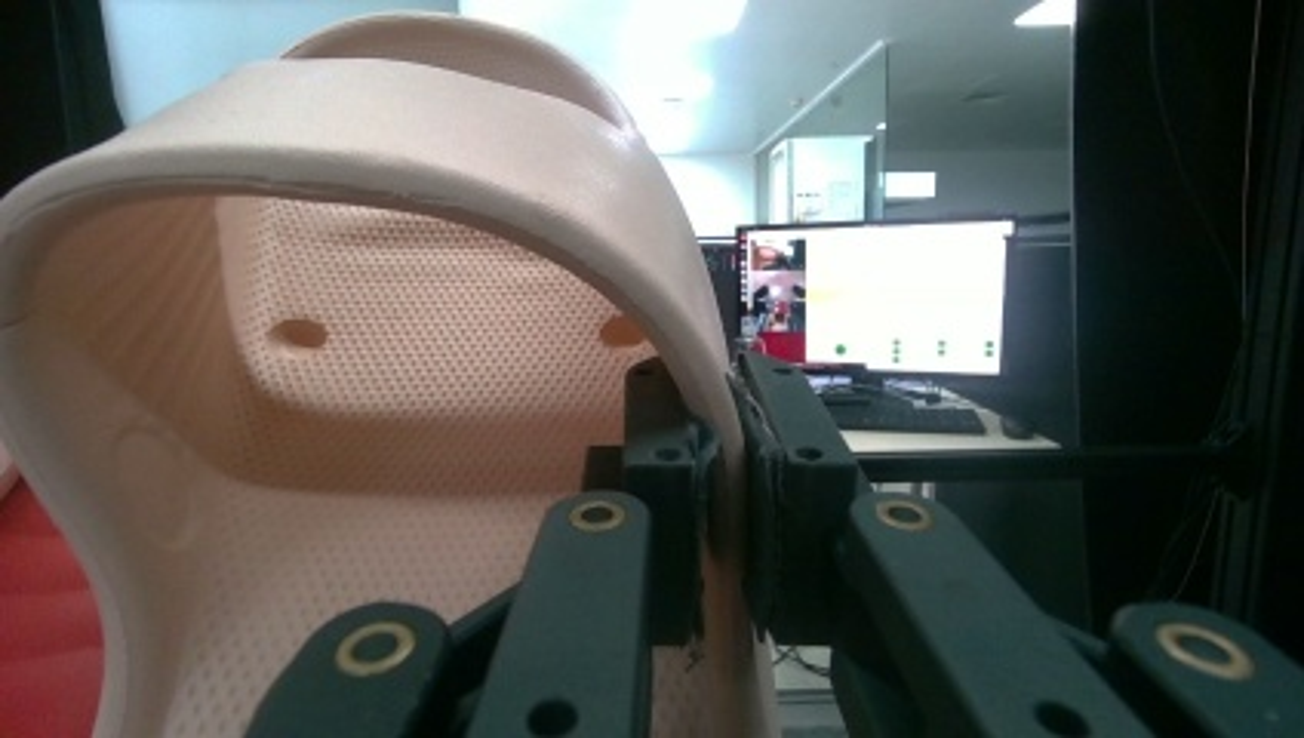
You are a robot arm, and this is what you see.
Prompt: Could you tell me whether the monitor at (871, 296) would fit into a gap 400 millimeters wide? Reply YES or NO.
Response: YES

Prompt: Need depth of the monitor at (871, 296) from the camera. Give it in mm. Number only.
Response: 1537

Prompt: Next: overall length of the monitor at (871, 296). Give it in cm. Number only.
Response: 57.1

